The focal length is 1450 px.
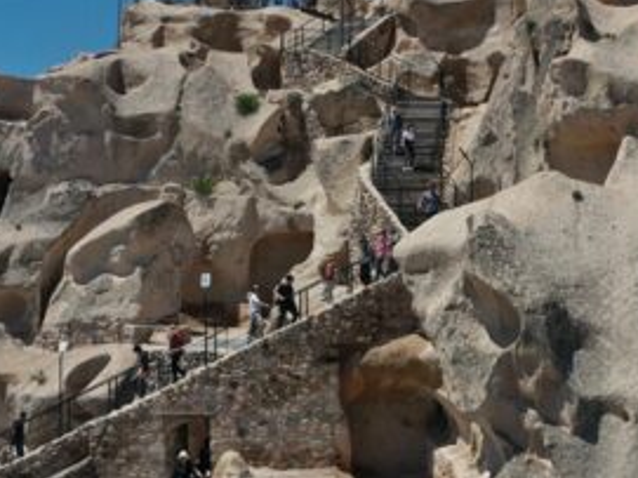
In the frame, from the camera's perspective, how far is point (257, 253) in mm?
31673

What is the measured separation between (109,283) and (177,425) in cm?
677

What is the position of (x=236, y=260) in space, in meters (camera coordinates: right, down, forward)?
(-1.75, 0.45, 30.88)

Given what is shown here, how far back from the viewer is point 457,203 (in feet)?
88.7

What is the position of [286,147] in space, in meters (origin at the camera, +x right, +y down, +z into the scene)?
(-0.76, -2.12, 33.48)

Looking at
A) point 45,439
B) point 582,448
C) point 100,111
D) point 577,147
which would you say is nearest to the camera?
point 582,448

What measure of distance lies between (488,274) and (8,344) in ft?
46.7

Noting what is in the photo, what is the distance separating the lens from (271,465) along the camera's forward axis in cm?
2246

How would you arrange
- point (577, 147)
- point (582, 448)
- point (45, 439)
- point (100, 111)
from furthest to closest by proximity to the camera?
point (100, 111) → point (45, 439) → point (577, 147) → point (582, 448)

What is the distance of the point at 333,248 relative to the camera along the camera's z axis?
96.9ft

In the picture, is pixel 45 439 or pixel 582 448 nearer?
pixel 582 448

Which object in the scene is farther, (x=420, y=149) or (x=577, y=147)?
(x=420, y=149)

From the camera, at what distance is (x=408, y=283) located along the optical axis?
857 inches

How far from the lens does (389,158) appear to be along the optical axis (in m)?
29.1

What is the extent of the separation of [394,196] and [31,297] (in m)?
8.21

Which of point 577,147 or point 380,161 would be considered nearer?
point 577,147

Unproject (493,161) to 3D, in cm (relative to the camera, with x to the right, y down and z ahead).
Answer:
(299, -133, 2486)

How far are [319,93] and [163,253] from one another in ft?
21.5

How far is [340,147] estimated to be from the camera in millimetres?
31590

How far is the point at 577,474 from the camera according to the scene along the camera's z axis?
17.4 metres

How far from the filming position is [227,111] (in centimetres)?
3355

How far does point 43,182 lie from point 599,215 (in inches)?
638

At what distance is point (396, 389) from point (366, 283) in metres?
2.28
